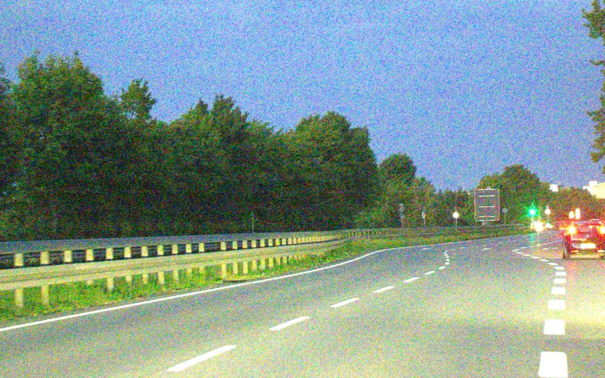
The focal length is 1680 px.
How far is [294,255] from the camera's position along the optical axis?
167 ft

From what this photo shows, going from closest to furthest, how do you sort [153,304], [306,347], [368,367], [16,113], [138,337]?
[368,367]
[306,347]
[138,337]
[153,304]
[16,113]

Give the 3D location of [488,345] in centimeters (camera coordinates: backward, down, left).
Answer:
(-1945, 181, -216)

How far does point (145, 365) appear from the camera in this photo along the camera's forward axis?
17.0 metres

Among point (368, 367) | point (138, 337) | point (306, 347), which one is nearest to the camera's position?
point (368, 367)

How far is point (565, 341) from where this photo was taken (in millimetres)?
20202

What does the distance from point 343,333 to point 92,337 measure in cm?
327

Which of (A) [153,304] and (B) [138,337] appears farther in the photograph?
(A) [153,304]

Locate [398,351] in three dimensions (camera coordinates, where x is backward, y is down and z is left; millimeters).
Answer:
(-18590, 1794, -1065)

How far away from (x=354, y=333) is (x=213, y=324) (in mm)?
2410

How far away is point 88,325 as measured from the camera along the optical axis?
74.8ft

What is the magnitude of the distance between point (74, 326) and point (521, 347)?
668 cm

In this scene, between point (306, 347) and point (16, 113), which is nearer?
point (306, 347)

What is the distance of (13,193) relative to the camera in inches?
2917

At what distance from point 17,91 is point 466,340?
52.5m

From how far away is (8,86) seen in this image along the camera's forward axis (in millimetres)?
70338

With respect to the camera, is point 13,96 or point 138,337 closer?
point 138,337

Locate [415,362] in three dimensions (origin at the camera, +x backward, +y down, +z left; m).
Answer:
(-17.46, 1.79, -1.18)

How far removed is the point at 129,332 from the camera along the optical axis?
2187 centimetres

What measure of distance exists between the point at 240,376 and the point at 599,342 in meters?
6.06

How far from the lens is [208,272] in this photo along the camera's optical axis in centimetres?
3796

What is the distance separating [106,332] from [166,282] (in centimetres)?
1222

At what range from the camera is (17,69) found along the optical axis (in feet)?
235
